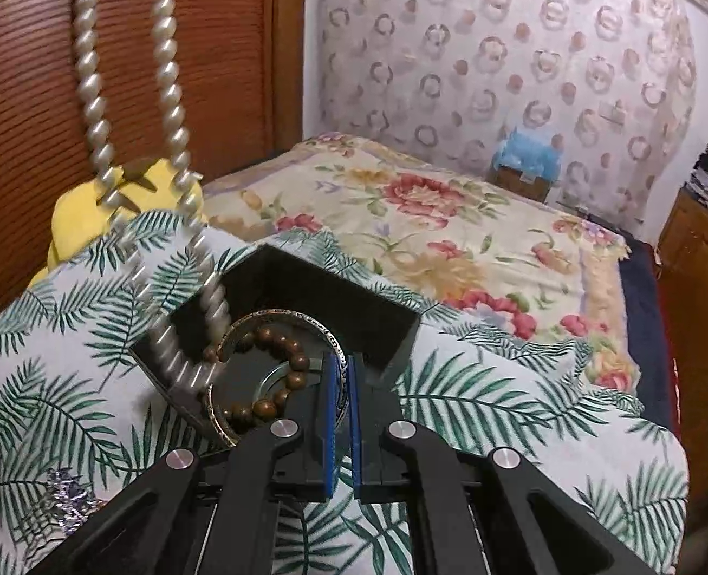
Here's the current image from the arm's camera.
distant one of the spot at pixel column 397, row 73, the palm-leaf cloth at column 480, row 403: the spot at pixel column 397, row 73
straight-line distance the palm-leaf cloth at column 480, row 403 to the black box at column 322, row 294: 0.134 m
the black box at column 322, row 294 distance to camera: 0.227 m
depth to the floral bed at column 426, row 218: 0.950 m
